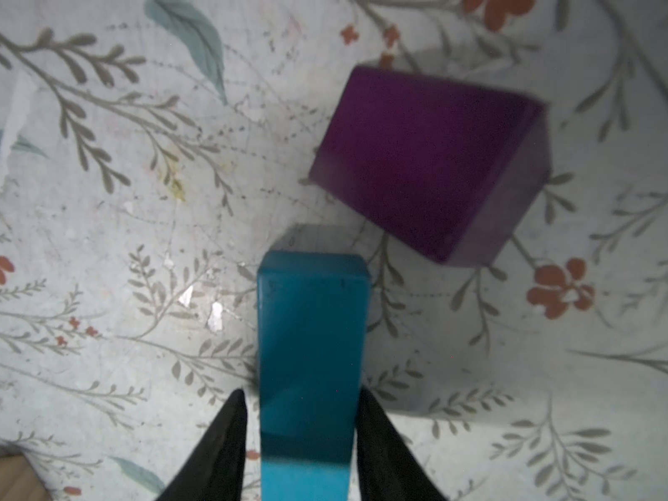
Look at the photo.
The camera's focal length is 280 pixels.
Relative to the camera, the surface at (x=435, y=49) sits at a depth of 7.0 cm.
Of the surface at (x=6, y=453) and the surface at (x=212, y=57), the more distant from the viewpoint is the surface at (x=6, y=453).
Relative to the camera, the surface at (x=328, y=33) sits at a depth of 6.8 cm.
Measured in 3D, the distance from the surface at (x=117, y=215) to the surface at (x=8, y=236) is 3.9 cm.
In the real scene, the surface at (x=328, y=33) and the surface at (x=148, y=95) are separated by 4.9 cm, point to point.
